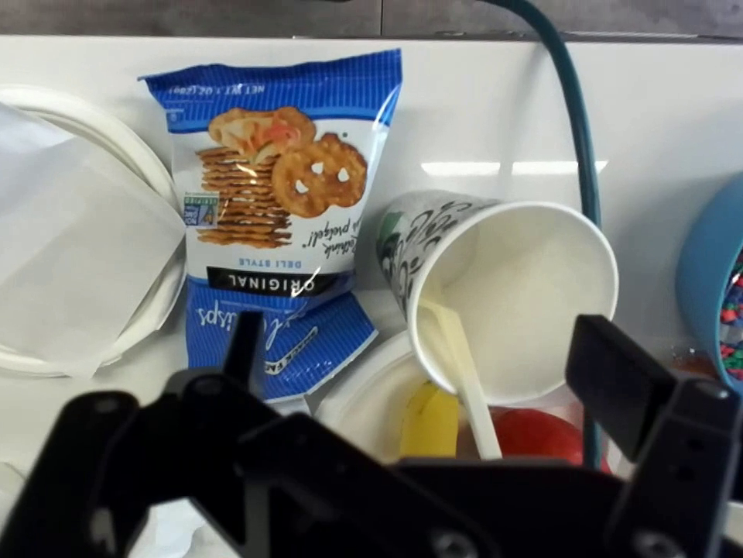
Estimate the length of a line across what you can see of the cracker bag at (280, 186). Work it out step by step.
Physical span ≈ 16.2 cm
Opposite edges: (271, 67), (297, 396)
Span in the image = √((297 − 271)² + (396 − 67)²) = 330 px
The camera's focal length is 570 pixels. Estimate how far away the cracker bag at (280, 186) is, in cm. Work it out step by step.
Depth = focal length × physical span ÷ span in the image = 570 × 16.2 ÷ 330 = 28.0 cm
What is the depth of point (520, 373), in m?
0.26
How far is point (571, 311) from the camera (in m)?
0.25
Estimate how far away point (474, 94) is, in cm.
31.2
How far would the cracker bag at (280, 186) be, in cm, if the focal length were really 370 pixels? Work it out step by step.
Depth = focal length × physical span ÷ span in the image = 370 × 16.2 ÷ 330 = 18.2 cm
